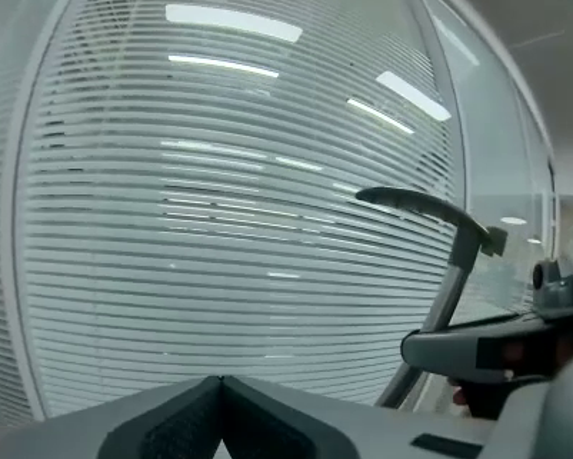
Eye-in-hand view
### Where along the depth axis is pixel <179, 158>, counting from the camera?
The depth is 30.6 centimetres.

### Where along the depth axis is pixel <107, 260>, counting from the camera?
The depth is 25.1 centimetres.

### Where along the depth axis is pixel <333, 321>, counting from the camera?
The depth is 42.8 centimetres.

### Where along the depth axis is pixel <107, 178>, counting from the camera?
The depth is 25.6 centimetres.

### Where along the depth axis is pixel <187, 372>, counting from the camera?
The depth is 30.0 centimetres.

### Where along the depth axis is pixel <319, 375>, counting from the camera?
The depth is 41.6 centimetres.

